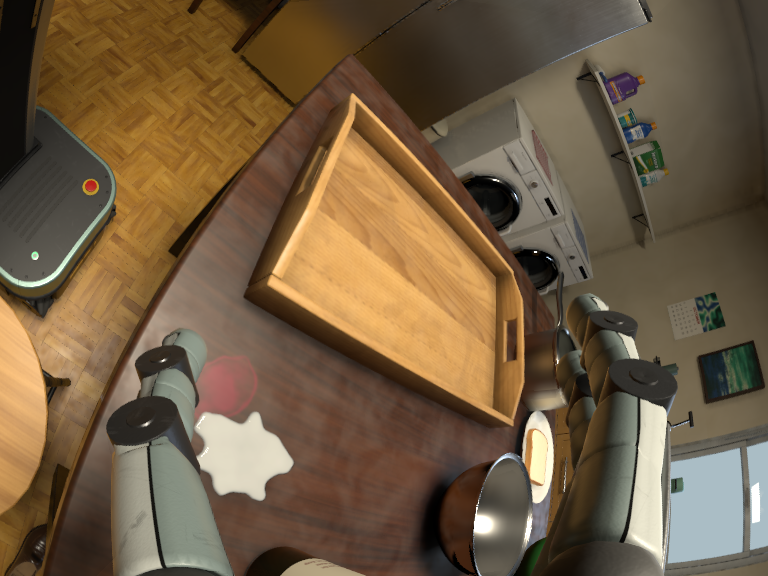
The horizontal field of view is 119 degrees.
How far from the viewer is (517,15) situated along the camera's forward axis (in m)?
1.122

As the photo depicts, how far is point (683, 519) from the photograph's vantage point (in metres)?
1.884

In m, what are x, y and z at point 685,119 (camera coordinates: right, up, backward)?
(2.055, 1.148, -1.748)

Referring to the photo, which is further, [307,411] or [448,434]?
[448,434]

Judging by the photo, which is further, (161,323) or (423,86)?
(423,86)

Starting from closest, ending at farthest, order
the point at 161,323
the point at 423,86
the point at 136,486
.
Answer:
the point at 136,486
the point at 161,323
the point at 423,86

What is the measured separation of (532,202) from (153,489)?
225.9 cm

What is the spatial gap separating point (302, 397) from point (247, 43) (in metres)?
2.000

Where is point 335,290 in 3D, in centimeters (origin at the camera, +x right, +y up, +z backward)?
(-5.1, -0.3, -38.4)

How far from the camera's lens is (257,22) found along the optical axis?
1362 mm

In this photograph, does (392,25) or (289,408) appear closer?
(289,408)

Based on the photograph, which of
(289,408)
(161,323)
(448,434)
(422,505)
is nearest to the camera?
(161,323)

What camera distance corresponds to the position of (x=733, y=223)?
204.5cm

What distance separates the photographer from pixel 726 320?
1.802m

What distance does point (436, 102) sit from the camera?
1.540 metres

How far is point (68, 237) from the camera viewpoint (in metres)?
0.663

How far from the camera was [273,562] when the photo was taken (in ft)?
0.745

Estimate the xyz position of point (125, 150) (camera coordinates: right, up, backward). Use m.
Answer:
(-0.918, 0.488, -1.030)

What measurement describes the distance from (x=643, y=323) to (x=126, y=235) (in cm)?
310.9

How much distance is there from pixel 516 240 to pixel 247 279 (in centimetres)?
221.9

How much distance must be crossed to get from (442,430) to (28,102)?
100.4cm

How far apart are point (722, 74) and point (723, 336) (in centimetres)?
176.2

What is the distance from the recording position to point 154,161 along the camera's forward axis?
111.7 centimetres
